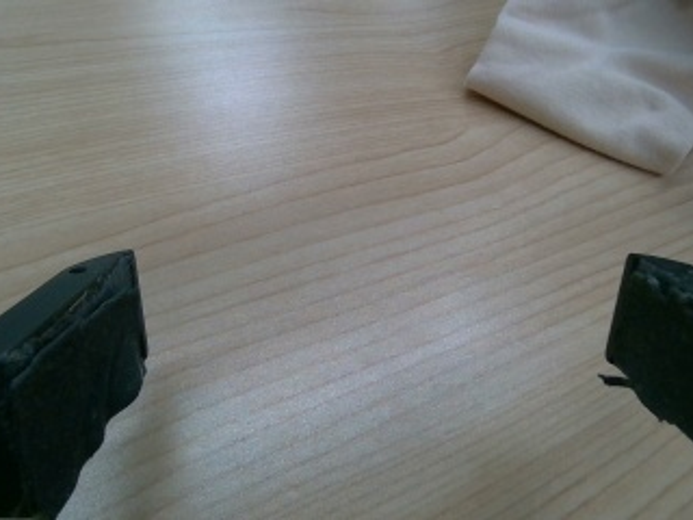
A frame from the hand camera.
The surface at (24, 48) has a depth from the camera of 16.7 centimeters.
In this image, the depth of the surface at (219, 352) is roughly 11.3 centimeters.
From the viewpoint of this photo, the surface at (685, 451) is 11.6 centimeters away.
